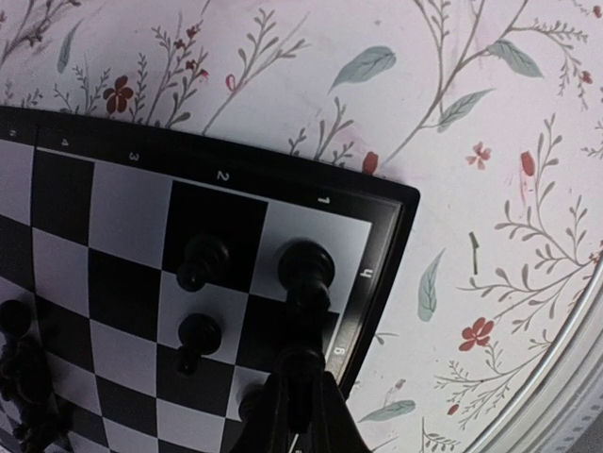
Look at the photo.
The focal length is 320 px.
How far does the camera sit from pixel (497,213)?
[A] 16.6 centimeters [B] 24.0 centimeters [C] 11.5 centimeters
[C]
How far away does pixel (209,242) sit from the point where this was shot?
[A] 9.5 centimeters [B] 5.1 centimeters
[A]
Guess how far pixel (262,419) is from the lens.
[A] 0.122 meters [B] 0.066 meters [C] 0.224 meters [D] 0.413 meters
[B]
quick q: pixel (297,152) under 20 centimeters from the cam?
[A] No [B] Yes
[B]
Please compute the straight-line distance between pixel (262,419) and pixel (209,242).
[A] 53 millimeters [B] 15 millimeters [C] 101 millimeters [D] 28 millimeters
[A]
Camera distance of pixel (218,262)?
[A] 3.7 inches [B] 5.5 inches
[A]
